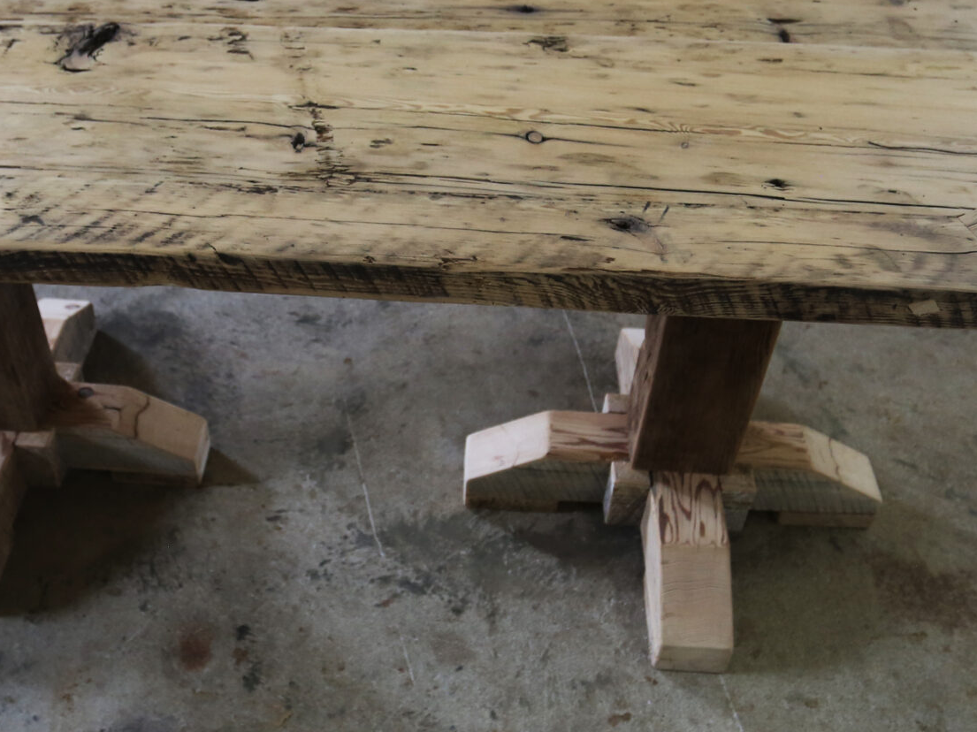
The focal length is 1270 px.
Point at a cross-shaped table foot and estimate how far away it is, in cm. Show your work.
Position in the image: (680, 475)
Edge pixels: (467, 438), (874, 507)
Apparent size = sqrt((874 - 467)**2 + (507 - 438)**2) = 413 px
Actual size ~ 55.9 cm
Distance from the camera = focal length * actual size / apparent size = 1270 * 55.9 / 413 = 171.9 cm
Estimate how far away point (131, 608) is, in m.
1.715
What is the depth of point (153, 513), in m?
1.846
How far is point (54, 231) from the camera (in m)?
1.130
